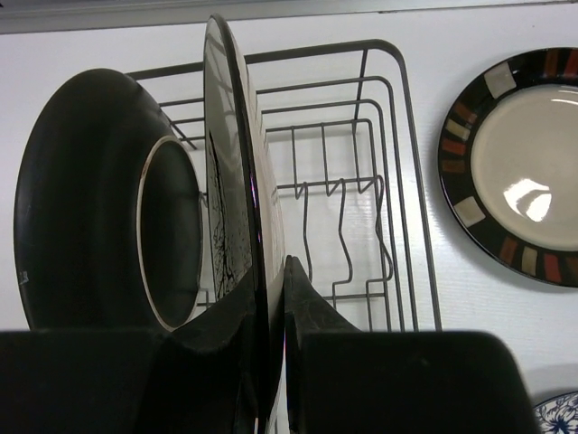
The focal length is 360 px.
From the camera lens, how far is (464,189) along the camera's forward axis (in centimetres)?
33.0

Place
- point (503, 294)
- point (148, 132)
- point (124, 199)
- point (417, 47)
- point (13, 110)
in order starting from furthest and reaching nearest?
point (13, 110), point (417, 47), point (503, 294), point (148, 132), point (124, 199)

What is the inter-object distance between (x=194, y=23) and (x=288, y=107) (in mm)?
166

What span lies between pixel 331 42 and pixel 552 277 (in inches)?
12.60

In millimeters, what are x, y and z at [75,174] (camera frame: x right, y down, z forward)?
(-101, -21, 165)

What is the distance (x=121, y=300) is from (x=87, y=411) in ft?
0.555

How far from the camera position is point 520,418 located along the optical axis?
1.18 inches

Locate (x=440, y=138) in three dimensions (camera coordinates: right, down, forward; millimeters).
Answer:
(141, -76, 335)

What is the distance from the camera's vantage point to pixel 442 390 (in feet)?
0.099

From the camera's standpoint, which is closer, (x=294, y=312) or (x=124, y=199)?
(x=294, y=312)

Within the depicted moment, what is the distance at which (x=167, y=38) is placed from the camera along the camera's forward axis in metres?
0.430

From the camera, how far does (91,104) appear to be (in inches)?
7.24

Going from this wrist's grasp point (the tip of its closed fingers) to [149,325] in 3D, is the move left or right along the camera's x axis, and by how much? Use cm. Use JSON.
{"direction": "left", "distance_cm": 7.4}

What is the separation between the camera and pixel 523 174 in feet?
1.096

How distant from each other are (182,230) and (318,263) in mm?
143

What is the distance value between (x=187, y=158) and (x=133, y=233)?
105 mm

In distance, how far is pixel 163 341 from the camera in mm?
33

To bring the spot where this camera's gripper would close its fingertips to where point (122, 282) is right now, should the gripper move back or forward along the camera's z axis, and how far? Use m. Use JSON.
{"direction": "forward", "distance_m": 0.032}

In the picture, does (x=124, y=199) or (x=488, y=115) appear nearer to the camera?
(x=124, y=199)

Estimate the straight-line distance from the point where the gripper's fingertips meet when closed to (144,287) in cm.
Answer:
8.8

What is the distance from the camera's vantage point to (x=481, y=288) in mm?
328

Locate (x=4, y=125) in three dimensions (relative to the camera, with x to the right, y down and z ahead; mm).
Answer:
(-353, -117, 437)

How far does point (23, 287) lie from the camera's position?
149mm

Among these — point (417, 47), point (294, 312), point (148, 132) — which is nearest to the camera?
point (294, 312)

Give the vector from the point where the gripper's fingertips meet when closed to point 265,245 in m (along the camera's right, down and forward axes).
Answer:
(-0.002, -0.012, -0.045)

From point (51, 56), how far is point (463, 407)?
57.1 cm

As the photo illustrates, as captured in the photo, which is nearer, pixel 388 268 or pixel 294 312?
pixel 294 312
